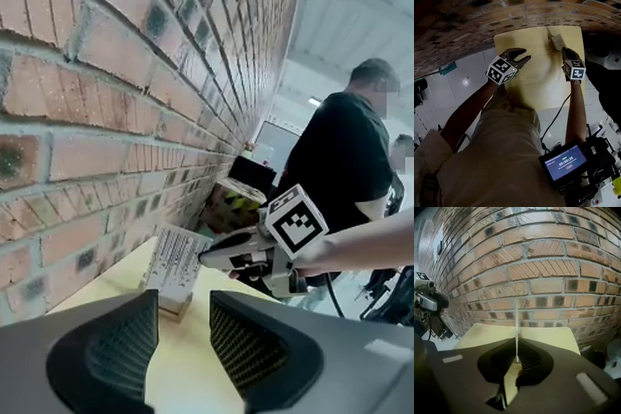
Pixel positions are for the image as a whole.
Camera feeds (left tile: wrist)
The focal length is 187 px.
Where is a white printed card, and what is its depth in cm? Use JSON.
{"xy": [176, 259], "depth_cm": 32.0}
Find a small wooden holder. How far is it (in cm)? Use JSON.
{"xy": [175, 302], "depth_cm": 33.1}
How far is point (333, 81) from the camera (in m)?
2.123
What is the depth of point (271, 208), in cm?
25.6
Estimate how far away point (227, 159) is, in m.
1.256
